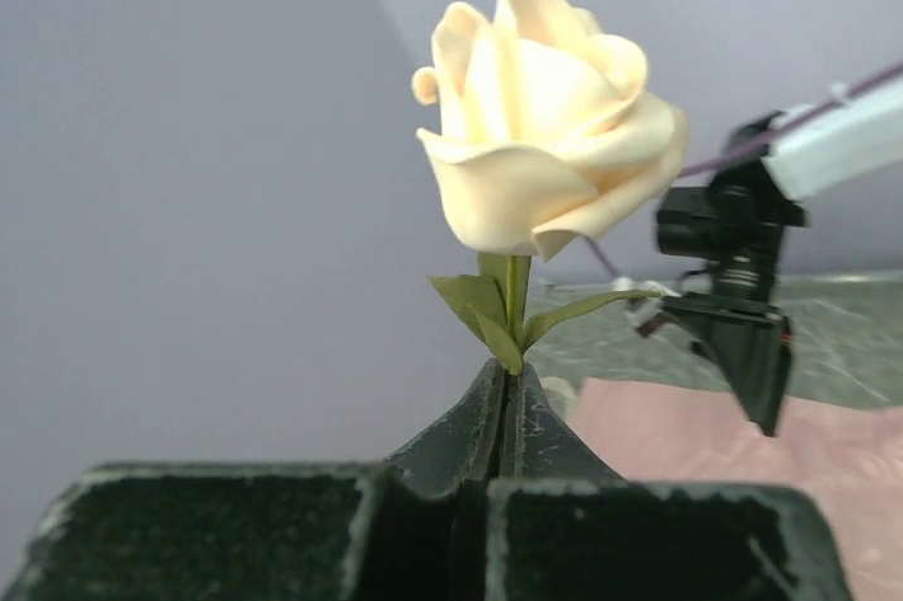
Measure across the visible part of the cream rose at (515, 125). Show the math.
True size ≈ 4.1 cm
Endpoints: (436, 177), (637, 46)
Apparent size = √((637 − 436)² + (177 − 46)²) = 240 px
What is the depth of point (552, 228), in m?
0.09
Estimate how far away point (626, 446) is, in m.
0.75
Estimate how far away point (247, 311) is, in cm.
57.7
